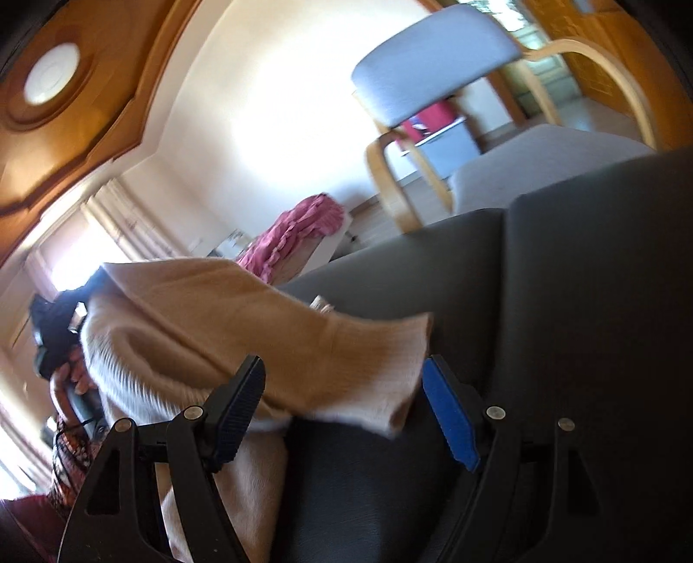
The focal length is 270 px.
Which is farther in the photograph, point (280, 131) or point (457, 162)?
point (280, 131)

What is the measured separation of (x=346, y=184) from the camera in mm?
2501

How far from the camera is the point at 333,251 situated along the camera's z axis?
1848mm

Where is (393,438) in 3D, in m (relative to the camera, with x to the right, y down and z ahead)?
(0.033, 0.094, 0.145)

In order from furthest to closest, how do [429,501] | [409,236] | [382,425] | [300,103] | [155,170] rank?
1. [155,170]
2. [300,103]
3. [409,236]
4. [382,425]
5. [429,501]

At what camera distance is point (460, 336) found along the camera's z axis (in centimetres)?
17.0

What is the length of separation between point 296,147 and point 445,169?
145.9 cm

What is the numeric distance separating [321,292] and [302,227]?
1331 millimetres

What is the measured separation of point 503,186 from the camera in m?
0.399

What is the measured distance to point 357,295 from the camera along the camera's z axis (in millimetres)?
321

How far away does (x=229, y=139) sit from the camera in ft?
7.974

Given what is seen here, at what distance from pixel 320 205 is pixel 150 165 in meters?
2.746

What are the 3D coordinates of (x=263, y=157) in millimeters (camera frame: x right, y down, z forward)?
(-820, -1406, 2513)

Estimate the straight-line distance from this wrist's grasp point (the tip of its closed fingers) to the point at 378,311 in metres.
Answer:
0.140

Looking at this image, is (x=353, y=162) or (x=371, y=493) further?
(x=353, y=162)

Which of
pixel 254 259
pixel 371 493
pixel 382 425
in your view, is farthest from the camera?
pixel 254 259

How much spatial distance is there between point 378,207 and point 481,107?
133.6 centimetres

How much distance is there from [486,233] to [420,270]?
7.7cm

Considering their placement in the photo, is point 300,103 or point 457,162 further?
point 300,103

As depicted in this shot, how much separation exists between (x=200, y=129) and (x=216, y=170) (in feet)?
1.895

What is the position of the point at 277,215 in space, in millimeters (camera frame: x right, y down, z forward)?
(-755, -877, 3031)

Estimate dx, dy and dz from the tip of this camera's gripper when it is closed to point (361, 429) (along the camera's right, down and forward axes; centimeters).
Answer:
(1.3, 6.1, 3.8)

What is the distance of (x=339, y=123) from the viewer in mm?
2058

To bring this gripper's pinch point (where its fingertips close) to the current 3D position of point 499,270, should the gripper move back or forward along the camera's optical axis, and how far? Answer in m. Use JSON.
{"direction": "forward", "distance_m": 0.052}

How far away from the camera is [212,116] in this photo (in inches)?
88.60

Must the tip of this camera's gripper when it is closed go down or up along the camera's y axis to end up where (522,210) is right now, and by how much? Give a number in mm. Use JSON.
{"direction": "up", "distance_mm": 112}

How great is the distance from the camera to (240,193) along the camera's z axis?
2934mm
